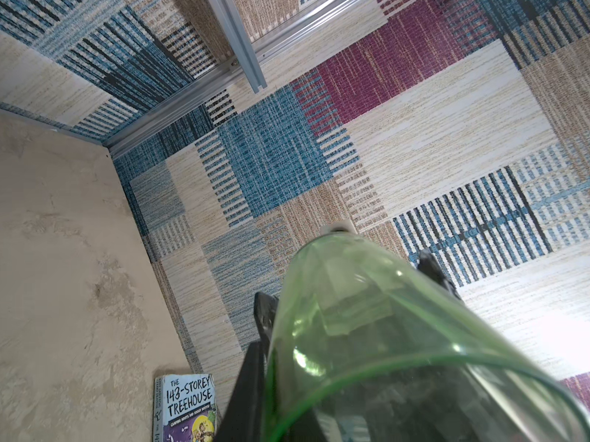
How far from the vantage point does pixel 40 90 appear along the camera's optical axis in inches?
14.10

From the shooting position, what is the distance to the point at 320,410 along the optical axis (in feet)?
0.219

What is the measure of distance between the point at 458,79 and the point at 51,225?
28.72 inches

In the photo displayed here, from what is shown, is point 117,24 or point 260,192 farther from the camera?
point 260,192

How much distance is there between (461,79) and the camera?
481 mm

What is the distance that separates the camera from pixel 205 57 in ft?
1.558

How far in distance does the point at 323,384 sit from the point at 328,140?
1.622ft

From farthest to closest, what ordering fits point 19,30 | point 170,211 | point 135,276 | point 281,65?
point 170,211
point 281,65
point 135,276
point 19,30

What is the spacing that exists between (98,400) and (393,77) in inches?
27.34

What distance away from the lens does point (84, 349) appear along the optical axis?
0.325 metres

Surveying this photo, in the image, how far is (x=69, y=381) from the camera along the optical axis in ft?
0.963

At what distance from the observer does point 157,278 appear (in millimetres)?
563

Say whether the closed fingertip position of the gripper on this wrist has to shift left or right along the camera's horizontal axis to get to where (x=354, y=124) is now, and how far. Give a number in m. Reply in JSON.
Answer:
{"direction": "right", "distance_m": 0.126}

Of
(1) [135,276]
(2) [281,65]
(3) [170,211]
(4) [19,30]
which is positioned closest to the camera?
(4) [19,30]

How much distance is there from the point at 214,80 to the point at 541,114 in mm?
614

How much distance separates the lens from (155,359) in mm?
432

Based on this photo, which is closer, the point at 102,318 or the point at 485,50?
the point at 102,318

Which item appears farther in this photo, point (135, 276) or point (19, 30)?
point (135, 276)

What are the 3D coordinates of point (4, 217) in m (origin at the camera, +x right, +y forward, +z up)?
(-0.382, 0.289, 0.004)

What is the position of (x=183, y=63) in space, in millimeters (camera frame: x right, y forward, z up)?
(-220, 462, 292)

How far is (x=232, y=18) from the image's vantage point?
331mm

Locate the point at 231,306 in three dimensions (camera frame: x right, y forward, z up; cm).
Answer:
(-14.5, 54.9, -17.9)

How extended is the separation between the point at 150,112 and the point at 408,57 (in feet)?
1.797

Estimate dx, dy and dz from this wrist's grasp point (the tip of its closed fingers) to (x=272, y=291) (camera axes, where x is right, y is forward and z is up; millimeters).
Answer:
(-43, 441, -95)

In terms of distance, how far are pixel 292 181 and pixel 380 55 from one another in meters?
0.284

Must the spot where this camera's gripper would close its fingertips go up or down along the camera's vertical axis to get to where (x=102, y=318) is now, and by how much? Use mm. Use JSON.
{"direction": "down", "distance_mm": 97}

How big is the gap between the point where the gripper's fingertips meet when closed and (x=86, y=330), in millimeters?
393
